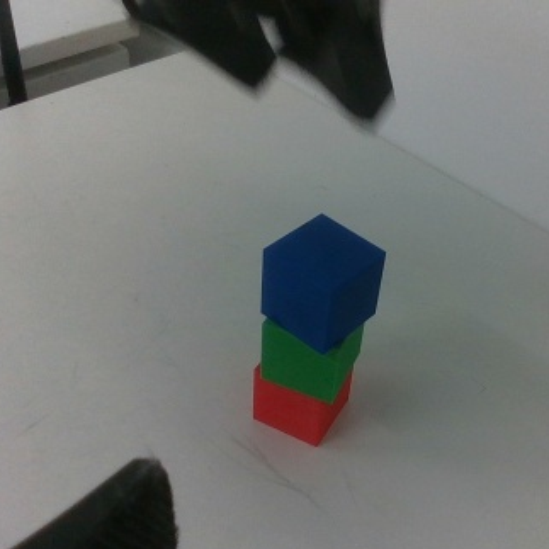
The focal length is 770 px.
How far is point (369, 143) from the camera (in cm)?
81.6
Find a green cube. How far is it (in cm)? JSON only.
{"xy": [298, 367], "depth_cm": 47.7}
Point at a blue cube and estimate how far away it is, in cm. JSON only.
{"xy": [322, 262], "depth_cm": 42.9}
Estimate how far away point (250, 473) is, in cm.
49.6
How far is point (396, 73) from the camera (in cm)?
77.2
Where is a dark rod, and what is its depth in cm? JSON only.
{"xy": [4, 43], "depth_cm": 82.8}
